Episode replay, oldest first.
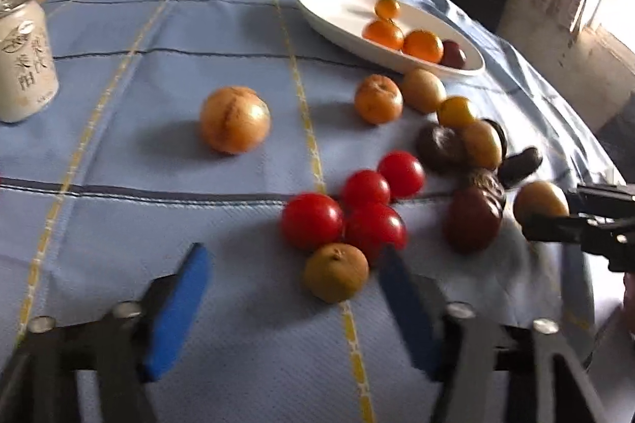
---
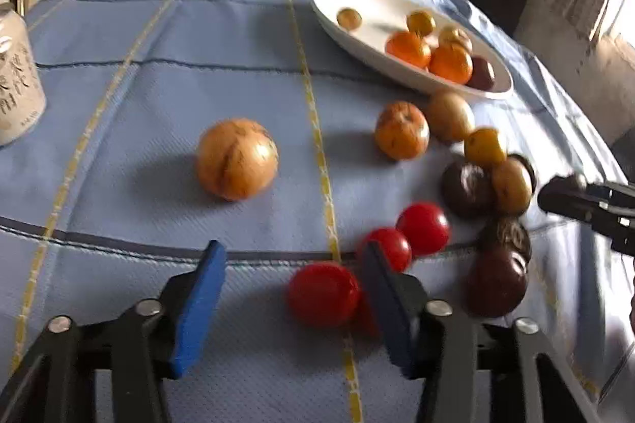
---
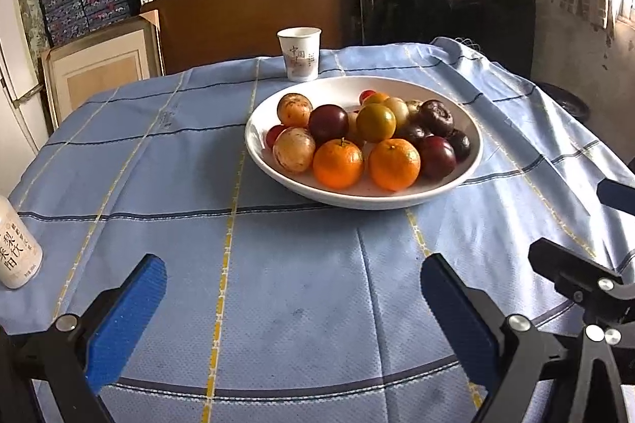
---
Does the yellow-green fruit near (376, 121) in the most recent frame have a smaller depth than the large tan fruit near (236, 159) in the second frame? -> no
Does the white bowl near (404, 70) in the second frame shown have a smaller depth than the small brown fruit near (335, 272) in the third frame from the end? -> no
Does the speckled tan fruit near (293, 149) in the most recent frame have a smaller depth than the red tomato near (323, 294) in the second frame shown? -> no
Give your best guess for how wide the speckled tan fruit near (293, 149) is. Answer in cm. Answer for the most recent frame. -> 3.8cm
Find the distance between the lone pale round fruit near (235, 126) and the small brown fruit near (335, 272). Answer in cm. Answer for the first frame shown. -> 9.9cm
